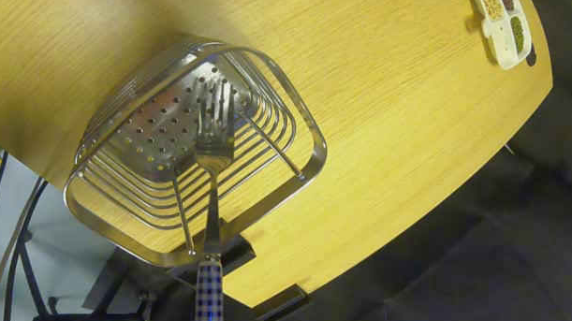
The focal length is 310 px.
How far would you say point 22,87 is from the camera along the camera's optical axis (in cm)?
14.1

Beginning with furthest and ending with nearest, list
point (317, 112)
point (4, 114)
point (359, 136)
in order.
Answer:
point (359, 136)
point (317, 112)
point (4, 114)

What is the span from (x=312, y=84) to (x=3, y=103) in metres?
0.22

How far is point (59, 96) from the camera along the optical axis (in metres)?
0.16

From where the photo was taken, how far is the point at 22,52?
12.9cm

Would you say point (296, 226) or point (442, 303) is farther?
point (442, 303)

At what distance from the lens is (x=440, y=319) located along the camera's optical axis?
51.0cm

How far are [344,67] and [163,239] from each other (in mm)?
236

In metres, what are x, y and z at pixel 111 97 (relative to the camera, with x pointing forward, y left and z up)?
(0.171, 0.106, 0.051)

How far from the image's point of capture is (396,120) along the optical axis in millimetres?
289

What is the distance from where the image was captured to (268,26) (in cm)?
19.7

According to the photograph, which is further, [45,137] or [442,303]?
[442,303]

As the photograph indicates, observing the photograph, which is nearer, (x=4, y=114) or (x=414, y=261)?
(x=4, y=114)

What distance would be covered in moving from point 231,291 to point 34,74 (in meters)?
0.33

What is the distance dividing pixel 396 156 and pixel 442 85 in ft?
0.35

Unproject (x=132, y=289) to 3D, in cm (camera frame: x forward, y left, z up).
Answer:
(106.1, 63.4, -61.5)

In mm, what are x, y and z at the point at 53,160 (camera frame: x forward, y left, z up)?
(175, 162, 8)

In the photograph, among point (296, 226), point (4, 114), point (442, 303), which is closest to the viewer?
point (4, 114)

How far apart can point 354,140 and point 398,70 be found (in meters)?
0.09

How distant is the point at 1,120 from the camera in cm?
14.1

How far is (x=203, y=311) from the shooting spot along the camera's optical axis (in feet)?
0.36

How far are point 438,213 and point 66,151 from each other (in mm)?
704

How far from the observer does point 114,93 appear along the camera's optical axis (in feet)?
0.57
